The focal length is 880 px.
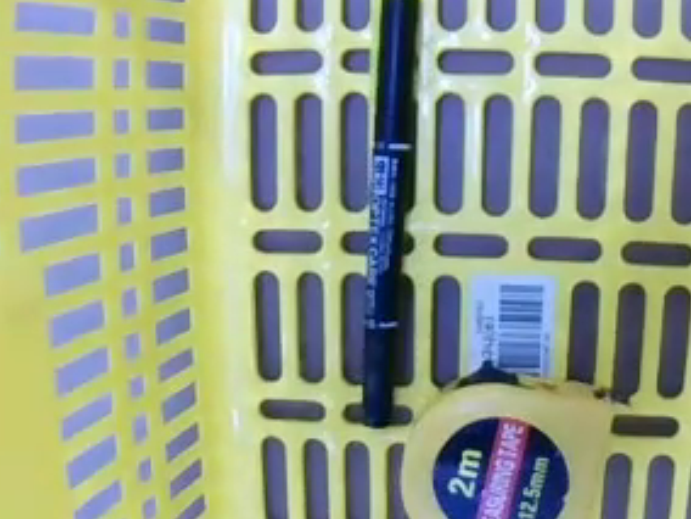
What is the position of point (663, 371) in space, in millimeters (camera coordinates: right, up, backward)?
(96, -33, -253)

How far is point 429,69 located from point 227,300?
3.66 inches

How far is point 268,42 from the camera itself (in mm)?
259

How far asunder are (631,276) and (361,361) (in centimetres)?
8.6

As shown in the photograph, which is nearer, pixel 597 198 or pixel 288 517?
pixel 597 198

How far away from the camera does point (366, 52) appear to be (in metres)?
0.258

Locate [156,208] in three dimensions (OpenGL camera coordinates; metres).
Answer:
(-0.052, 0.015, -0.243)

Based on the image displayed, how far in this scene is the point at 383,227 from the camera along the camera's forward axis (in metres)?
0.252

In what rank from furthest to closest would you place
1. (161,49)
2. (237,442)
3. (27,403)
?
1. (237,442)
2. (161,49)
3. (27,403)

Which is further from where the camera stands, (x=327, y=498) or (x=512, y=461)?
(x=327, y=498)

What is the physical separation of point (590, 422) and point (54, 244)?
0.151 metres

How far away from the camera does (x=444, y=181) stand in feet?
0.843

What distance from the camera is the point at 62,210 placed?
0.200 meters

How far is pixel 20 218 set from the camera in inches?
7.29

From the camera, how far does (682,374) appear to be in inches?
9.88

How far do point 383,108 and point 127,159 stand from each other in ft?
0.234

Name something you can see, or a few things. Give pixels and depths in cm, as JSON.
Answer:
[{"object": "small round yellow-and-black tape measure", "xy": [502, 478], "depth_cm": 24.2}]

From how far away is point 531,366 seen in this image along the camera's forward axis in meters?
0.258
